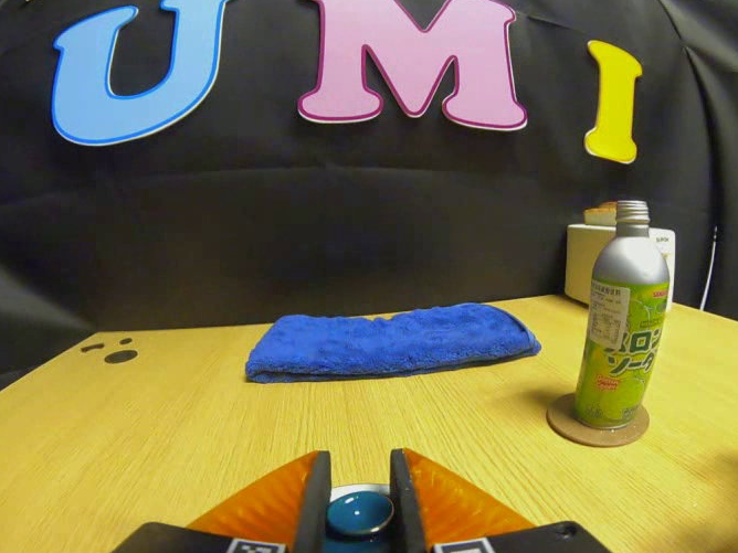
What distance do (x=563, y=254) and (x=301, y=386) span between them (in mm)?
558

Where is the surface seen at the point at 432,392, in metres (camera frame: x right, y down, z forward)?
(0.065, 0.131, 0.334)

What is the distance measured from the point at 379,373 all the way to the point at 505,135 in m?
0.461

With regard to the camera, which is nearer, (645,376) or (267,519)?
(267,519)

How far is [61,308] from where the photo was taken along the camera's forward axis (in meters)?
0.471

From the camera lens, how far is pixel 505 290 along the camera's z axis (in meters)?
0.627

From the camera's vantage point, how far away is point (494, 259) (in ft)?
1.961

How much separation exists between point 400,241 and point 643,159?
1.952 ft

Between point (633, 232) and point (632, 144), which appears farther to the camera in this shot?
point (632, 144)

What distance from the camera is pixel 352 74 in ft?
1.432

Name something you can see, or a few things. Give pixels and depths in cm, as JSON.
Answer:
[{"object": "table", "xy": [118, 440], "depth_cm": 22.5}, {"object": "blue towel", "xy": [391, 342], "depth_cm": 42.2}, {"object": "silver-and-green bottle", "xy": [622, 330], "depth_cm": 20.4}, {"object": "blue lid", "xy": [356, 517], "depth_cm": 9.7}]

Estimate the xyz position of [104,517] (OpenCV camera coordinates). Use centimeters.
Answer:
(-17.3, 17.5, 12.7)

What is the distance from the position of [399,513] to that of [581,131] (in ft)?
2.308

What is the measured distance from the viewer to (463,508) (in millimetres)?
85

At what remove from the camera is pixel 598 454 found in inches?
7.47

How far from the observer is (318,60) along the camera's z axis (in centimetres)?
42.4

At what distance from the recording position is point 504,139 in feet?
1.684

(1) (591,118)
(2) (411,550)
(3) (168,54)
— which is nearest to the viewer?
(2) (411,550)
